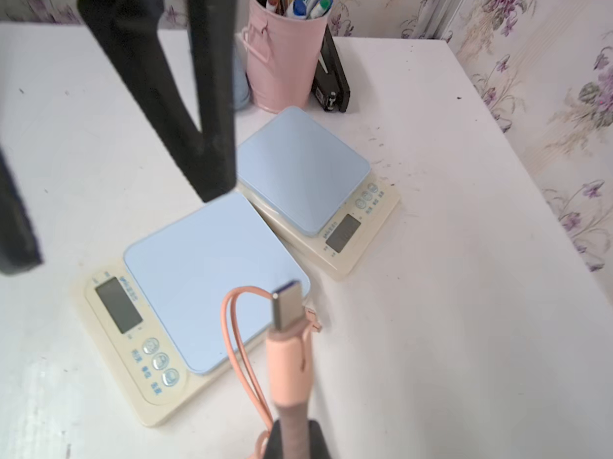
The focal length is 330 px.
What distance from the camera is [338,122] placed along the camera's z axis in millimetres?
478

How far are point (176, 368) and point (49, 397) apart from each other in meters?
0.100

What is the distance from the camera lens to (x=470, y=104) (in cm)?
56.5

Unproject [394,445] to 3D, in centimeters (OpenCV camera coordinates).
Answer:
(7.7, 17.7, 28.3)

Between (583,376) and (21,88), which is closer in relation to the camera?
(583,376)

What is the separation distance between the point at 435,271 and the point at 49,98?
0.490 meters

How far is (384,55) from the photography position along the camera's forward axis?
1.918ft

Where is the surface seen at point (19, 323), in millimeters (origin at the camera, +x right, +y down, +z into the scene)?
(-243, 74, 265)

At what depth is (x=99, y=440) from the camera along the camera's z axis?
0.238 metres

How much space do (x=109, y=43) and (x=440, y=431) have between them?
0.349 meters

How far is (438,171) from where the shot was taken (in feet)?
1.538

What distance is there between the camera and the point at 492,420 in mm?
313

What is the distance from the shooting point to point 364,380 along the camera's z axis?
0.305 m

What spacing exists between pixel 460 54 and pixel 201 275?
600 mm

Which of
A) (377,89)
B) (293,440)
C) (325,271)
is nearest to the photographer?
(293,440)

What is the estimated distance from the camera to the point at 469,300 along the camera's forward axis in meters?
0.375

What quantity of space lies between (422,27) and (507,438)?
2.141ft

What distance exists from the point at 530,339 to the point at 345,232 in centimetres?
23.1

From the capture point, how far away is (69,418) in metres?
0.240

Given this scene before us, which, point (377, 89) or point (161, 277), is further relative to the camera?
point (377, 89)

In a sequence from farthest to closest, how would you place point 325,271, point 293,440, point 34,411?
1. point 325,271
2. point 34,411
3. point 293,440

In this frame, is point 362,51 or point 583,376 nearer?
point 583,376

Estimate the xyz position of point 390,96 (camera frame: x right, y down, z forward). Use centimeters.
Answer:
(12.9, -19.0, 53.3)
